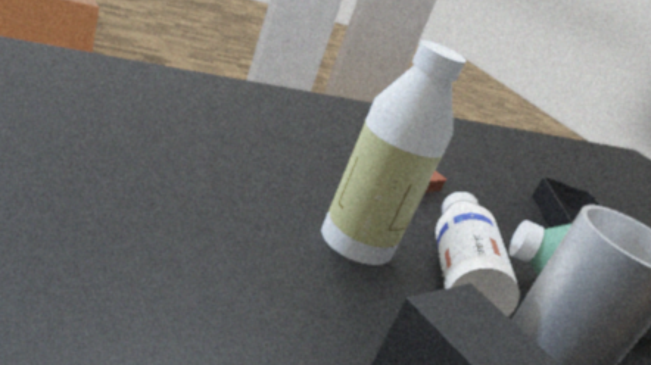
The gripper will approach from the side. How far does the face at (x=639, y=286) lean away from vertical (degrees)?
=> about 0 degrees
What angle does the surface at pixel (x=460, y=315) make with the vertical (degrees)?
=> about 90 degrees
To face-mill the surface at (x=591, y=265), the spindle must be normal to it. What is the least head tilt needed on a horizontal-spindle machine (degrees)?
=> about 0 degrees
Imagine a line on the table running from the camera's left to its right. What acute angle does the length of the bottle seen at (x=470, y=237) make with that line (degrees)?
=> about 85 degrees
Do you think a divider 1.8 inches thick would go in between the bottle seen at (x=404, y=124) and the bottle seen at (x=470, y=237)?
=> nope
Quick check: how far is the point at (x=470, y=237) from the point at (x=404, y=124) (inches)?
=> about 3.8 inches
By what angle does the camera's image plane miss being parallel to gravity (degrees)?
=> about 25 degrees
